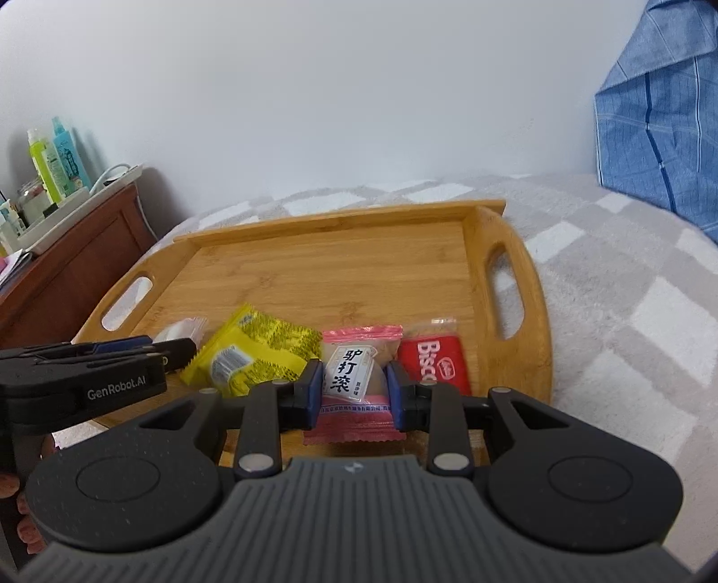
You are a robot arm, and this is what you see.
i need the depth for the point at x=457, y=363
16.8cm.
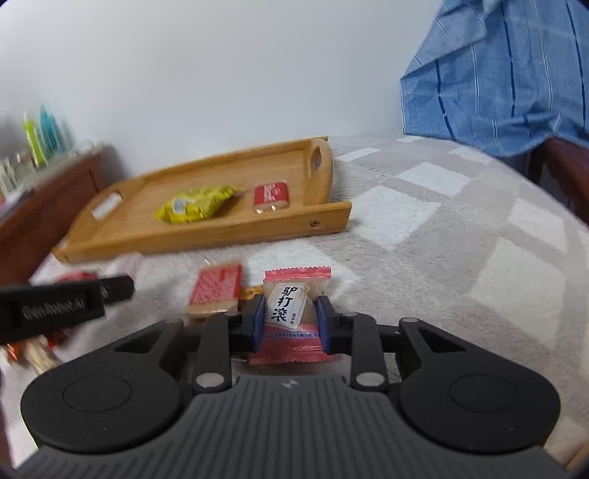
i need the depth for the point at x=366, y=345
7.5cm.
